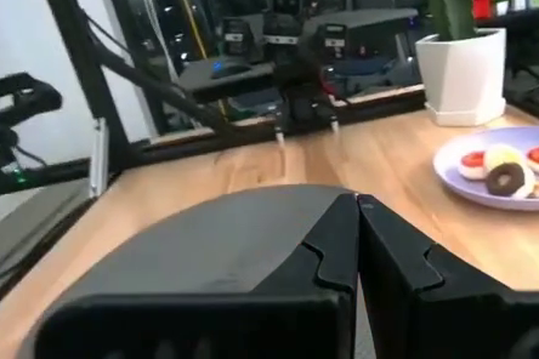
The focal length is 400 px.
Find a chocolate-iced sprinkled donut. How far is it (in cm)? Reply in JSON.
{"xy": [505, 178], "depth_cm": 40.7}
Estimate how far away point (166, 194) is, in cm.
61.1
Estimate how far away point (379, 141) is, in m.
0.656
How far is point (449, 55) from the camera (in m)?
0.611
